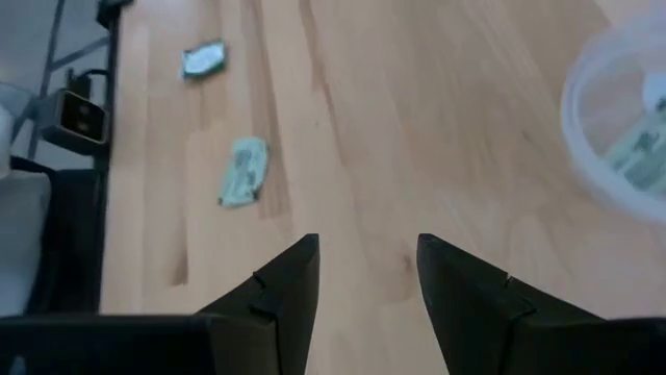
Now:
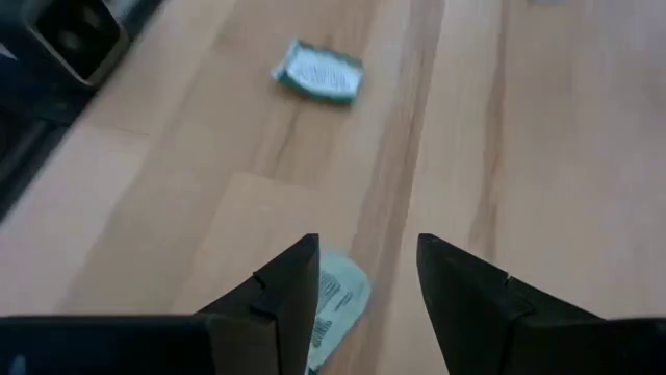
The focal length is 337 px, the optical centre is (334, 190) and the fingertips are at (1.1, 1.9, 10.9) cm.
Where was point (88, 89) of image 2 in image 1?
[104, 144]
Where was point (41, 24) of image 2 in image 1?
[65, 124]
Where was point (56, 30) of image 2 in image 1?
[75, 124]
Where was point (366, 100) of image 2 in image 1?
[233, 57]
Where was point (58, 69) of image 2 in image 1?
[85, 142]
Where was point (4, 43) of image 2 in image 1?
[50, 141]
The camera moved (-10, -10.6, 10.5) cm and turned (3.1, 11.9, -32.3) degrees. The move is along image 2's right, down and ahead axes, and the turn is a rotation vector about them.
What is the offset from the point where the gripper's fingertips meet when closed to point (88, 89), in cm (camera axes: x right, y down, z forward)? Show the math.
Same point in image 1: (104, 144)
Lens distortion: small
Without the rotation = (104, 144) rotated by (-3.1, -11.9, 32.3) degrees = (62, 1)
Parallax in y = 1 − 89 = -88 px
Pixels from centre = 1 − 190 = -189 px
Depth = (focal length × move down − pixels from centre × move ahead) / parallax = (337 × (-10.6) − (-189) × 10.5) / (-88) = (-3572.2 − (-1984.5)) / (-88) = -1587.7 / (-88) = 18.0 cm
Right of the camera ≈ -13.3 cm
Down from the camera ≈ -5.6 cm
Offset = (right, down, depth) − fingertips = (-13.3, -5.6, 18.0) − (1.1, 1.9, 10.9) = (-14.4, -7.5, 7.1) cm
Between the fingers? no
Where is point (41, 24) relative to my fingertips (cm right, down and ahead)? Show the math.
Same point in image 1: (65, 124)
Lens distortion: small
Without the rotation = (65, 124) rotated by (-3.1, -11.9, 32.3) degrees = (32, -46)
Parallax in y = -46 − 24 = -70 px
Pixels from centre = -46 − 190 = -236 px
Depth = (focal length × move down − pixels from centre × move ahead) / parallax = (337 × (-10.6) − (-236) × 10.5) / (-70) = (-3572.2 − (-2478)) / (-70) = -1094.2 / (-70) = 15.6 cm
Right of the camera ≈ -13.7 cm
Down from the camera ≈ -7.8 cm
Offset = (right, down, depth) − fingertips = (-13.7, -7.8, 15.6) − (1.1, 1.9, 10.9) = (-14.8, -9.7, 4.7) cm
Between the fingers? no
